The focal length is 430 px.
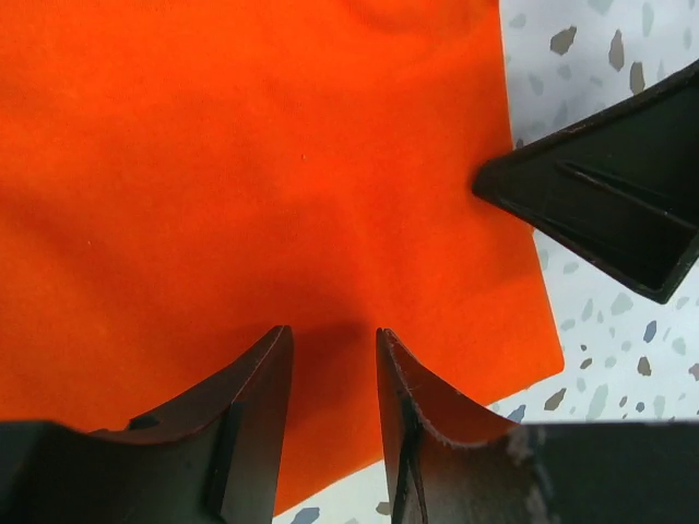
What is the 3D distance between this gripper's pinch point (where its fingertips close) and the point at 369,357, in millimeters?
30

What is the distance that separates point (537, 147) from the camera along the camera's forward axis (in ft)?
0.501

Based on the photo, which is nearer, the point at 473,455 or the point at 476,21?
the point at 473,455

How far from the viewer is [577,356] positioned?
0.875ft

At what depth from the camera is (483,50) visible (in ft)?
0.568

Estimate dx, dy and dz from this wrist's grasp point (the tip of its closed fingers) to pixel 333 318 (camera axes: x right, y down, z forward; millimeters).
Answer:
(-1, -4, 15)

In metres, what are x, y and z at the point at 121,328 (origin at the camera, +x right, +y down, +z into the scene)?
(-0.075, 0.020, 0.135)

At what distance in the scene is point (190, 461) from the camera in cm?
5.6

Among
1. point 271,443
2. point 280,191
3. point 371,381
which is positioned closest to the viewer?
point 271,443

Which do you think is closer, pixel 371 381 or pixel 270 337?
pixel 270 337

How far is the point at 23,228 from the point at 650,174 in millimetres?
189

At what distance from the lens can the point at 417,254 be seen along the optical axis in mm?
174

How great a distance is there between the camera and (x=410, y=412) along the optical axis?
0.261 ft

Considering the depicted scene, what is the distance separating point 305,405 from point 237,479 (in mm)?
90

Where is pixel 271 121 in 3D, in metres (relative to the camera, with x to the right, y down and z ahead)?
(-0.029, -0.050, 0.147)

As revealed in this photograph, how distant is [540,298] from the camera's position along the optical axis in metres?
0.200

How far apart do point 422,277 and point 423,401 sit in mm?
96

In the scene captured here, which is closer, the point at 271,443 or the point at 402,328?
the point at 271,443

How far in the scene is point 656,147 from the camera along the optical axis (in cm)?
12.8

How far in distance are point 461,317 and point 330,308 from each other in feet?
0.197

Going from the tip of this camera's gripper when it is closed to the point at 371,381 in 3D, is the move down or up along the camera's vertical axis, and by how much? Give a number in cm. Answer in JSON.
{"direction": "down", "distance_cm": 2.3}

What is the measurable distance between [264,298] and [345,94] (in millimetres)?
80

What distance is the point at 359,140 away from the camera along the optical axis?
0.523 ft

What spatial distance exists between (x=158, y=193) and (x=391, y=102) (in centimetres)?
9.0

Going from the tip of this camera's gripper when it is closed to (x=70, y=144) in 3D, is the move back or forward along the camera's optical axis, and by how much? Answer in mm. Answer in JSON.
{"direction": "back", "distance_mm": 23}

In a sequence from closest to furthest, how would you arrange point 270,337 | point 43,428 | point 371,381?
point 43,428
point 270,337
point 371,381

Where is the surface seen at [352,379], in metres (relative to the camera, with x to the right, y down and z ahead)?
(-0.002, 0.045, 0.169)
